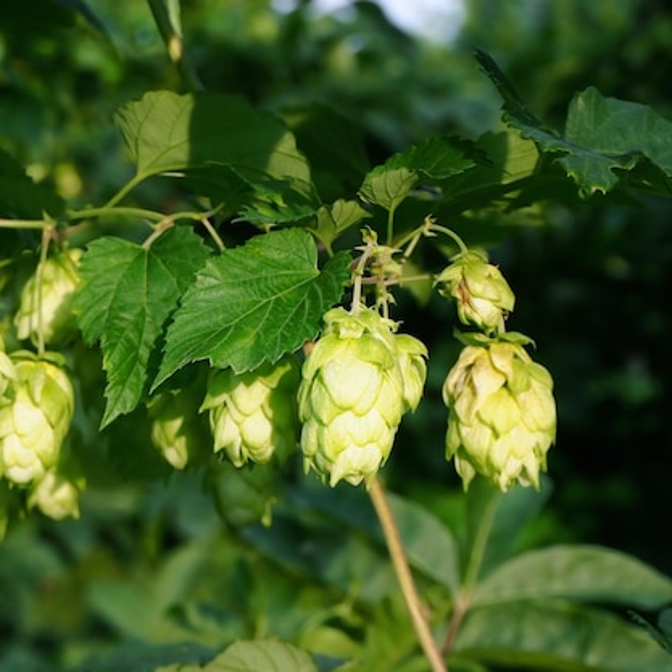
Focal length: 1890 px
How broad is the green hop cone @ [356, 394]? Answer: ~1.0 in.
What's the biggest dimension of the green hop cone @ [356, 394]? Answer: ~1.5 in.
